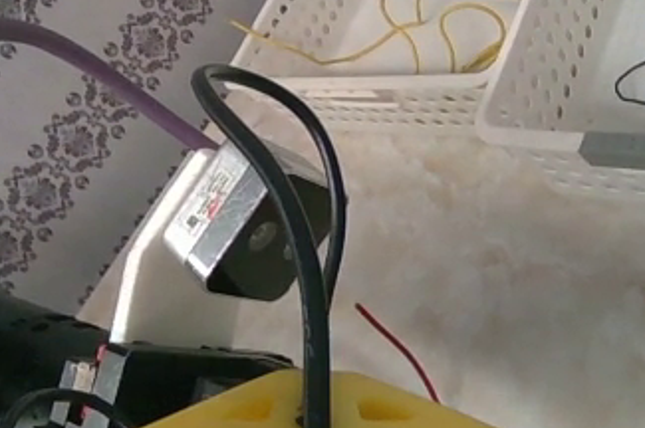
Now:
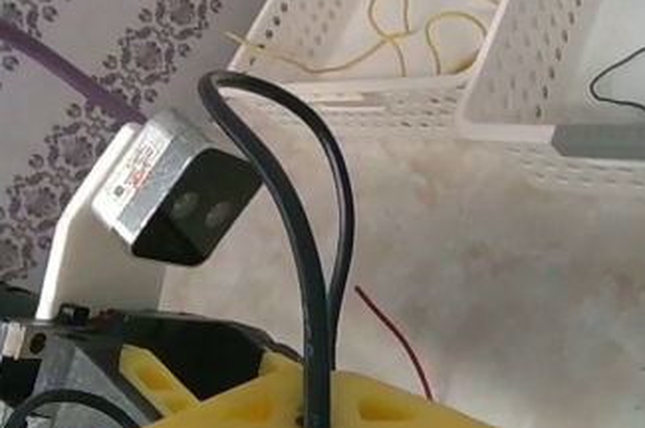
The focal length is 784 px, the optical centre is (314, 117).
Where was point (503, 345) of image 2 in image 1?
[522, 358]
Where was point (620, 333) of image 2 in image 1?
out of view
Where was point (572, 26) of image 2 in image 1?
[595, 22]
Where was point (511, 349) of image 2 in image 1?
[530, 363]
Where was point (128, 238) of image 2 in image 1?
moved
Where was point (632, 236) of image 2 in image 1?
out of view
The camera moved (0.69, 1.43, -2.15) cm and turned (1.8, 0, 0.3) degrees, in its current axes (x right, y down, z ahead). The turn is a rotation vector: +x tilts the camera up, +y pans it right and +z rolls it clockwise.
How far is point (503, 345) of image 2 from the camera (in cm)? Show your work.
Same point in image 1: (522, 358)
Lens distortion: small
Without the rotation = (522, 358) rotated by (-1.8, 0, -0.3) degrees = (525, 384)
Disparity in y = 384 - 345 = 39 px
Pixels from centre = 384 - 117 = 267 px
Depth = (focal length * move down - pixels from centre * move ahead) / disparity = (784 * 1.43 - 267 * (-2.15)) / 39 = (1121.12 - (-574.05)) / 39 = 1695.17 / 39 = 43.5 cm
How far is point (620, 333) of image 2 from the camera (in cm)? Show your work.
Same point in image 1: out of view, so can't triangulate
Depth ≈ 39.1 cm
